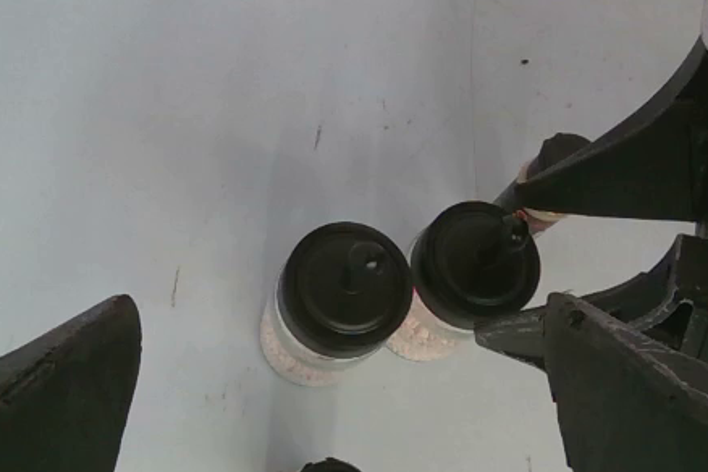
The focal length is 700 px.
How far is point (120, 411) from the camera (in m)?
0.136
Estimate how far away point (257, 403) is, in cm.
40.1
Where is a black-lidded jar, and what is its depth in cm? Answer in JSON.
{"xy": [337, 306], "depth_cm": 31.7}
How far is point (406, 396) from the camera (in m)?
0.421
